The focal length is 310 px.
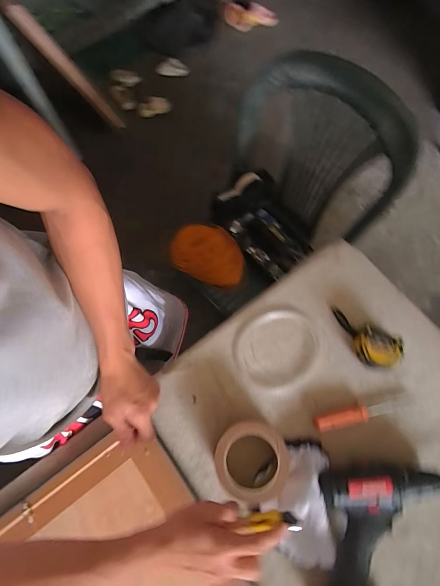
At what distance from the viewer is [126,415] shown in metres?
0.39

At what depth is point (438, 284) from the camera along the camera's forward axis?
1430mm

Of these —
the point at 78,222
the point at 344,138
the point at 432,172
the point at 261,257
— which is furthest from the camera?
the point at 432,172

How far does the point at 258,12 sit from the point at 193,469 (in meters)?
2.62

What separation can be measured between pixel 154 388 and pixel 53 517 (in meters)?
0.26

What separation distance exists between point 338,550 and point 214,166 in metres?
1.67

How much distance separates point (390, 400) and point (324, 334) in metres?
0.15

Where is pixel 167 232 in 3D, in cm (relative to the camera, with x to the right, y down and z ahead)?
(-28.9, -33.6, 170.7)

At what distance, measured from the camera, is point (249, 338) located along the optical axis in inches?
21.97

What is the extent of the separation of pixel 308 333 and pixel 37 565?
0.47 metres

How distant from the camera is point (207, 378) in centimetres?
53.8

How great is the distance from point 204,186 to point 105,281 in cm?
148.1

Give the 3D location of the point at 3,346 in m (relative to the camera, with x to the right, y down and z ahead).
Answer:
(-0.153, 0.038, 0.217)

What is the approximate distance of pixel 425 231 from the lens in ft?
4.77

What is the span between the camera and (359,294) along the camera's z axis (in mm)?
577

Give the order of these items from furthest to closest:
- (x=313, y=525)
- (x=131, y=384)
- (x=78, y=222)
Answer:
1. (x=313, y=525)
2. (x=131, y=384)
3. (x=78, y=222)

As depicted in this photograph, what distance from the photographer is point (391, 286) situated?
59.1cm

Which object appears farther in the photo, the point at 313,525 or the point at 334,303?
the point at 334,303

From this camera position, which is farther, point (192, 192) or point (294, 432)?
point (192, 192)

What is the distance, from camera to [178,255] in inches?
37.96

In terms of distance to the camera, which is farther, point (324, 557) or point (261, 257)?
point (261, 257)

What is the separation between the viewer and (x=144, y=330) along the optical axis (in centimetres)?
53.5

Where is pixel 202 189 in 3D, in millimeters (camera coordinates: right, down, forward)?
(-97, -584, 1729)
